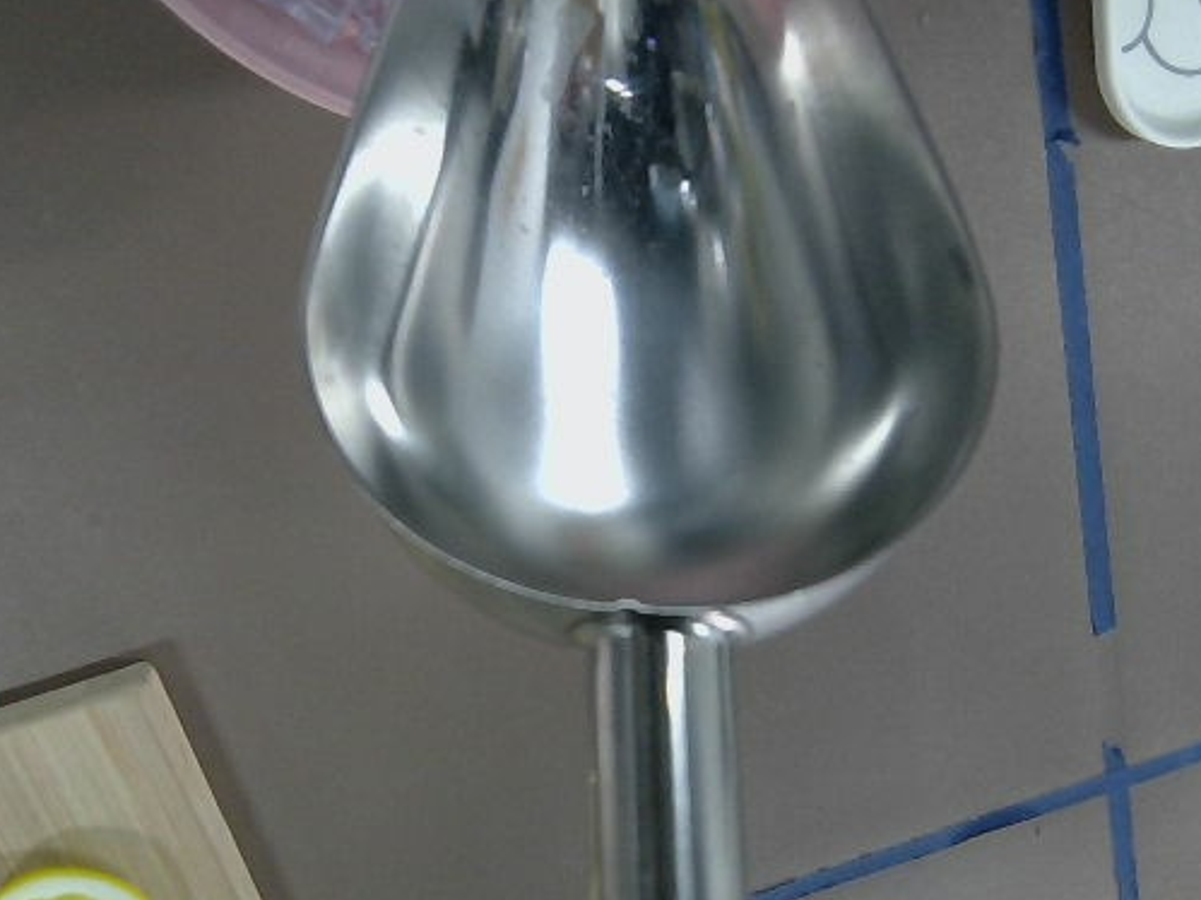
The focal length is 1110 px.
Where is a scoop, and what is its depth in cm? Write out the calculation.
Location: (651, 345)
Endpoints: (418, 552), (987, 310)
Apparent size = sqrt((987 - 418)^2 + (552 - 310)^2) = 618 px
Real size: about 8.4 cm
Depth = focal length * real size / apparent size = 1110 * 8.4 / 618 = 15.1 cm
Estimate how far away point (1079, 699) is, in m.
0.45
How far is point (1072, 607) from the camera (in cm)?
43.3
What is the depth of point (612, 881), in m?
0.12
